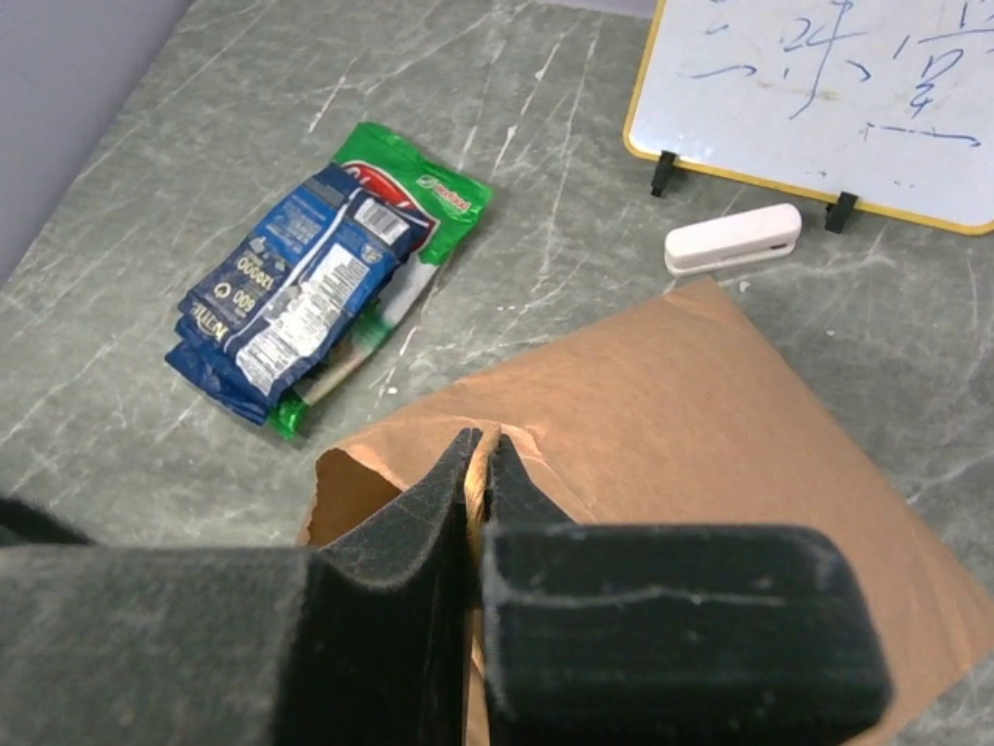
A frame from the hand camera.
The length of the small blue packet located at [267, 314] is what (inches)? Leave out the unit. 9.3
